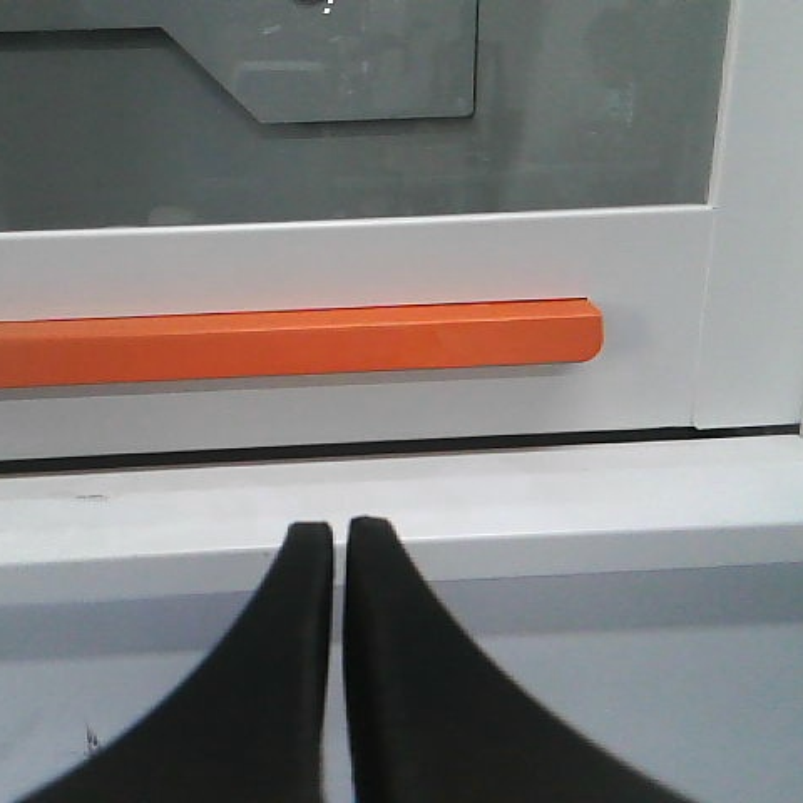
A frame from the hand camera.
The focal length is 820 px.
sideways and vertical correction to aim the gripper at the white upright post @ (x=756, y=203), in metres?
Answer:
0.178 m right and 0.012 m up to line up with the white upright post @ (x=756, y=203).
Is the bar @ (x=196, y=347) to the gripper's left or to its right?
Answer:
Left!
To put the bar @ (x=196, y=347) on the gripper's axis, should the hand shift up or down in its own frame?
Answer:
To aim directly at the bar @ (x=196, y=347), the end effector must shift, in its own frame, down.
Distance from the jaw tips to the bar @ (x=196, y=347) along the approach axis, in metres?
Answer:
The bar @ (x=196, y=347): 0.222 m.
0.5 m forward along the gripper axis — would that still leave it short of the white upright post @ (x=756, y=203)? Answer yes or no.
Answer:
No
